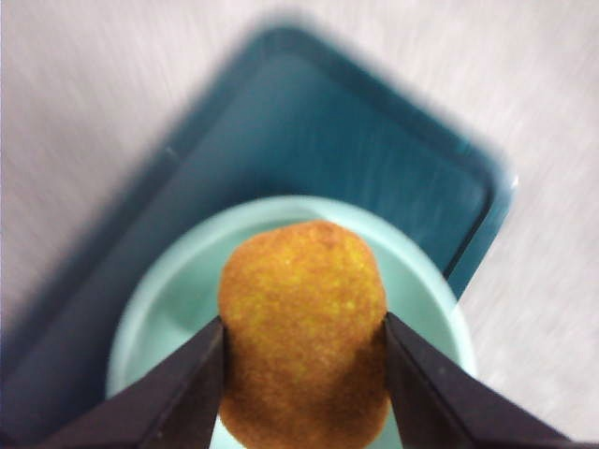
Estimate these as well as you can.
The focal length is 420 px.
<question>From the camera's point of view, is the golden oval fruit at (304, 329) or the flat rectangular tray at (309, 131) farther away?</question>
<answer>the flat rectangular tray</answer>
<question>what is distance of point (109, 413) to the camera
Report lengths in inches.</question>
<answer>3.0 in</answer>
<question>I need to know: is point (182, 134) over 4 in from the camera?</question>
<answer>yep</answer>
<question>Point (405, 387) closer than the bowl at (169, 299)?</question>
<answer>yep</answer>
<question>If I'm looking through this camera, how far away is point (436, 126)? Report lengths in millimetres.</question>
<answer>224 mm</answer>
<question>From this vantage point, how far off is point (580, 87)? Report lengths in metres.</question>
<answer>0.241 m</answer>
